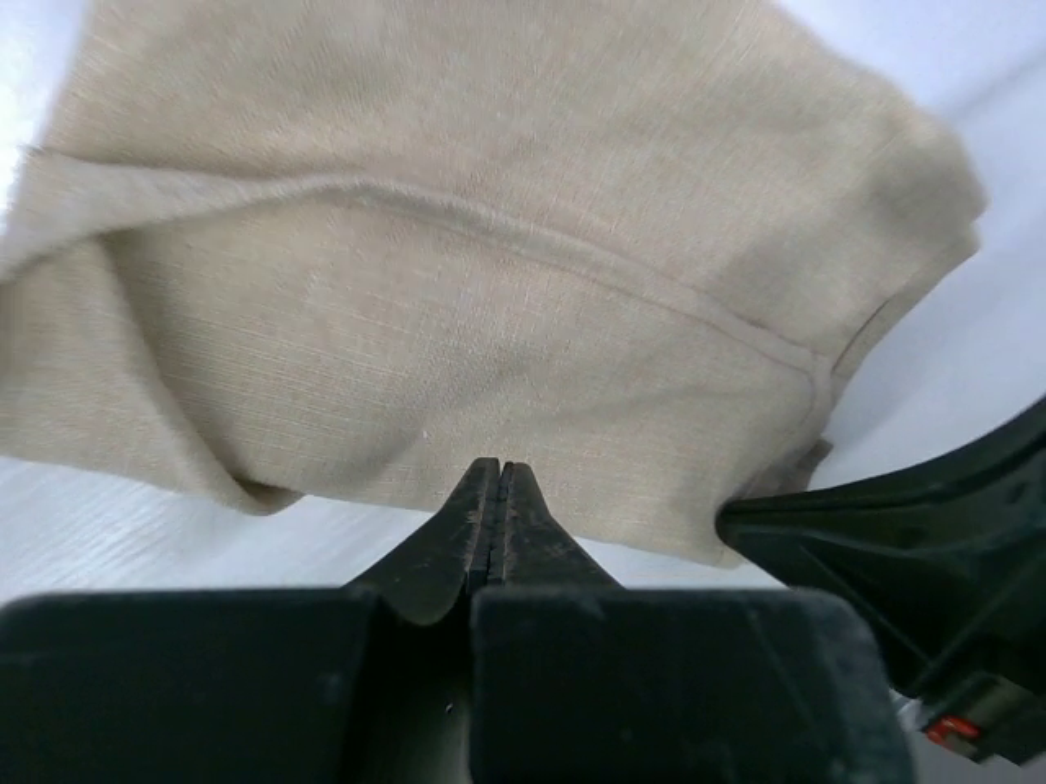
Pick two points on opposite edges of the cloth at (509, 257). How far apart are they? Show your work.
Actual size ≈ 28.2 cm
Edges: (16, 203), (915, 302)
Size in pixels = sqrt((915 - 16)^2 + (302 - 203)^2) = 904 px
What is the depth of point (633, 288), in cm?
19.5
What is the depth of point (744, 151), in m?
0.20
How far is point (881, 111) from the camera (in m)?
0.21
